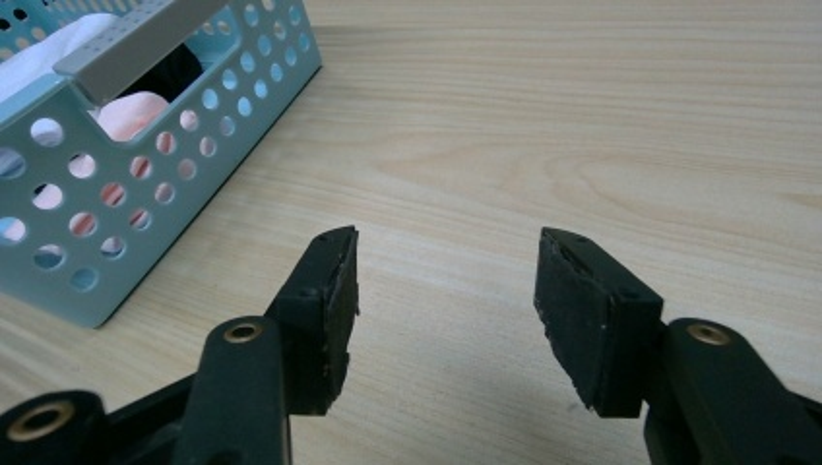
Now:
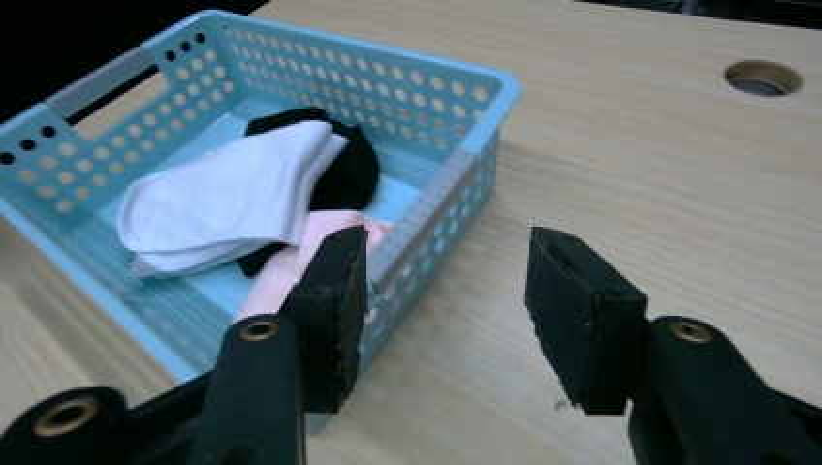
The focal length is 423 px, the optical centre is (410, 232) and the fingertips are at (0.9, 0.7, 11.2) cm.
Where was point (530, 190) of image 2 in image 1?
[360, 59]
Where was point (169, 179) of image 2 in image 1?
out of view
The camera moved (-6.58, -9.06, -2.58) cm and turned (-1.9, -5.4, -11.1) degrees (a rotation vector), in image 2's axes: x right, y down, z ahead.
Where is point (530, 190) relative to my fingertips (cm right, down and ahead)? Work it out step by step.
Same point in image 1: (360, 59)
Lens distortion: small
Without the rotation = (360, 59) rotated by (1.9, 5.4, 11.1) degrees = (435, 40)
Disparity in y = 40 − 190 = -150 px
Pixels from centre = 40 − 232 = -192 px
Depth = (focal length × move down − pixels from centre × move ahead) / disparity = (423 × (-9.06) − (-192) × (-2.58)) / (-150) = (-3832.38 − 495.36) / (-150) = -4327.74 / (-150) = 28.9 cm
Right of the camera = (x − centre x) × depth / focal length = (530 − 410) × 28.9 / 423 = 8.2 cm
Down from the camera = (y − centre y) × depth / focal length = (190 − 232) × 28.9 / 423 = -2.9 cm
Offset = (right, down, depth) − fingertips = (8.2, -2.9, 28.9) − (0.9, 0.7, 11.2) = (7.3, -3.6, 17.7) cm
Between the fingers? no
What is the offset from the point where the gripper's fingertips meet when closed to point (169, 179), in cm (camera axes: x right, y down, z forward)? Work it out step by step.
Same point in image 1: out of view, so can't triangulate
Depth by eye ≈ 29.4 cm
Right of the camera ≈ -16.9 cm
Down from the camera ≈ -3.7 cm
Offset = (right, down, depth) − fingertips = (-16.9, -3.7, 29.4) − (0.9, 0.7, 11.2) = (-17.8, -4.4, 18.2) cm
Between the fingers? no
